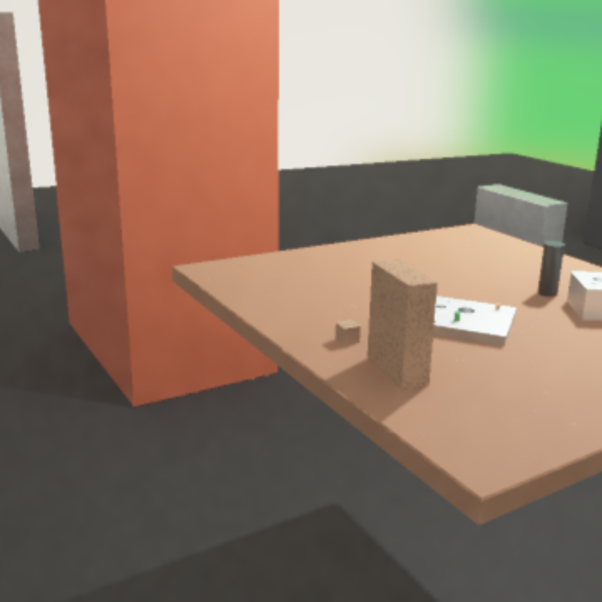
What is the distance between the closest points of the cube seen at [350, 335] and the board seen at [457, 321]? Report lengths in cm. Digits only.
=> 8.6
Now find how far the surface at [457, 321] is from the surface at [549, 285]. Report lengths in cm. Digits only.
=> 23.5
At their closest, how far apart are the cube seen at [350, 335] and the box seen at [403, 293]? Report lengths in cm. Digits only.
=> 4.8
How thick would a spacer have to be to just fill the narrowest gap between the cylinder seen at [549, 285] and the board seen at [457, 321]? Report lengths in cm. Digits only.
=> 12.1
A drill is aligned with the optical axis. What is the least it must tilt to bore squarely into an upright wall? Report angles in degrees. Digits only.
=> 20
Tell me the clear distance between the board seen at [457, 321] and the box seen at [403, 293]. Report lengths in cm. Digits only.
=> 8.8
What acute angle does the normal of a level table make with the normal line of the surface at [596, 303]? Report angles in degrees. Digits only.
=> 90
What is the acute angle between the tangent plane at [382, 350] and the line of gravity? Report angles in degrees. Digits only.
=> 0
